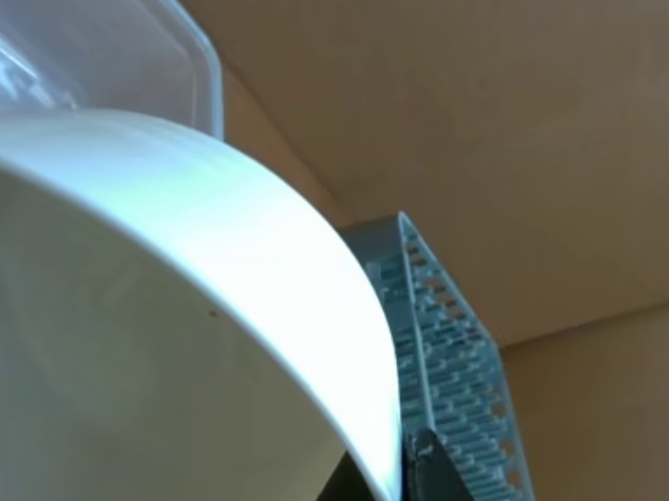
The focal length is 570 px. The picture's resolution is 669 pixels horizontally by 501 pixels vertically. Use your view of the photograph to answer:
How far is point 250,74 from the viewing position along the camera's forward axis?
25.01 inches

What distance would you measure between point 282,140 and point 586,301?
2.504ft

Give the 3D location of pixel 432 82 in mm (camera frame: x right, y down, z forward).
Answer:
(115, -195, 652)

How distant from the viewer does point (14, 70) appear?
356 millimetres

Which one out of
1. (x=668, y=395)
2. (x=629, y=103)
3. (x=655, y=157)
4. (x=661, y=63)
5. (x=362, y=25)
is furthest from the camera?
(x=668, y=395)

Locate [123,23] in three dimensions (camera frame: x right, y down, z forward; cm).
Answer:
(-12.0, -13.1, 34.0)

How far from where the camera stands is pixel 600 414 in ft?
3.84

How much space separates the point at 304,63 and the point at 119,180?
586 mm

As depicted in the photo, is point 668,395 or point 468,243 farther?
point 668,395

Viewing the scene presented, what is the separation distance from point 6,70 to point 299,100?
357 millimetres

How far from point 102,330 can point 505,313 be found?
1075 mm

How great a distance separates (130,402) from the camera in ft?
0.52

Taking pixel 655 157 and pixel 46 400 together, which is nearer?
pixel 46 400

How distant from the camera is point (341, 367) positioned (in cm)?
7.8

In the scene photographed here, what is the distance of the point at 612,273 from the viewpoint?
104.1cm

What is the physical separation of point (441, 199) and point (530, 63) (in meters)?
0.25

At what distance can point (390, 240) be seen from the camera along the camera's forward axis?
663mm

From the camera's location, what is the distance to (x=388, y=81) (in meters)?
0.65

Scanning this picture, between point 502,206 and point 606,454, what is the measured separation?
25.72 inches

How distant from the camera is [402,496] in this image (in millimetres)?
76

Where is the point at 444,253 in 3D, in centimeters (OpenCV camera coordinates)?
(18.7, 0.6, 94.5)

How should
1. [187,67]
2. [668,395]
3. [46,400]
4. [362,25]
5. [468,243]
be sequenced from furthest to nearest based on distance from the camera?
[668,395] > [468,243] > [362,25] > [187,67] > [46,400]

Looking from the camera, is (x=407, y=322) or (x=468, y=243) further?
(x=468, y=243)
